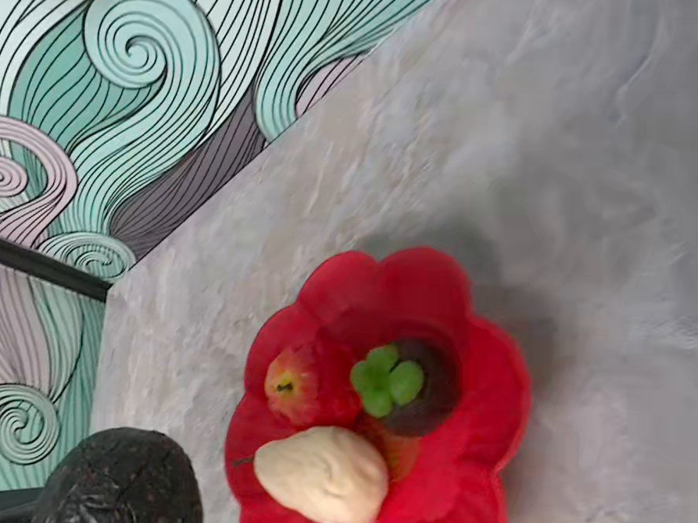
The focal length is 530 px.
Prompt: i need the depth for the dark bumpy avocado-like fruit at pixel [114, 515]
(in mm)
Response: 147 millimeters

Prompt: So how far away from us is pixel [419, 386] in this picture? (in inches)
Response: 13.3 inches

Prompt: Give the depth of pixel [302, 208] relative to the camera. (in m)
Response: 0.574 meters

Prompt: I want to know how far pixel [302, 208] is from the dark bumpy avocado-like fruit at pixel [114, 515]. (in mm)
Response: 446 millimeters

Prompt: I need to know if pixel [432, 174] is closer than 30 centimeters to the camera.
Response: no

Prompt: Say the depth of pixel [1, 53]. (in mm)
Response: 548 millimeters

